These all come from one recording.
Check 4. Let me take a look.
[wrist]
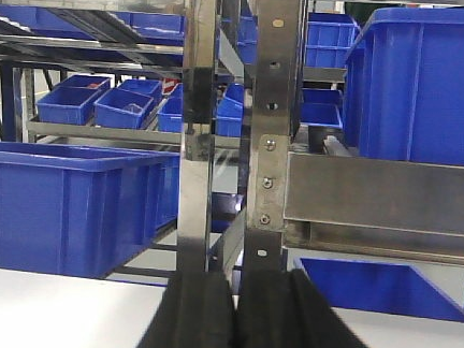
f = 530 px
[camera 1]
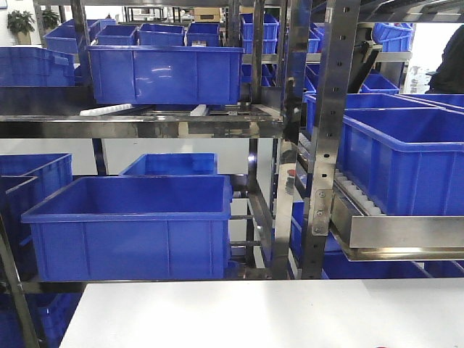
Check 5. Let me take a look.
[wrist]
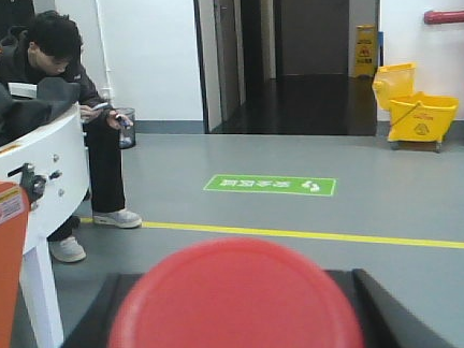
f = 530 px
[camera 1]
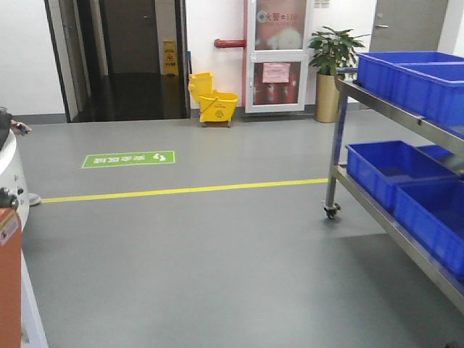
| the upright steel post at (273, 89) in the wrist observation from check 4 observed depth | 648 millimetres |
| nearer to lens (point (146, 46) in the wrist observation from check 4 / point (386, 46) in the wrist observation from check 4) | point (386, 46) in the wrist observation from check 4 |
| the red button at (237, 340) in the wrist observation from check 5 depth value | 74 millimetres |
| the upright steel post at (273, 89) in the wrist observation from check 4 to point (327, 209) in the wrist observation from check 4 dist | 183 millimetres |
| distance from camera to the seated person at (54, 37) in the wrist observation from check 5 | 2330 millimetres |
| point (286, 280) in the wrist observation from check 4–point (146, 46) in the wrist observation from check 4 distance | 971 millimetres |
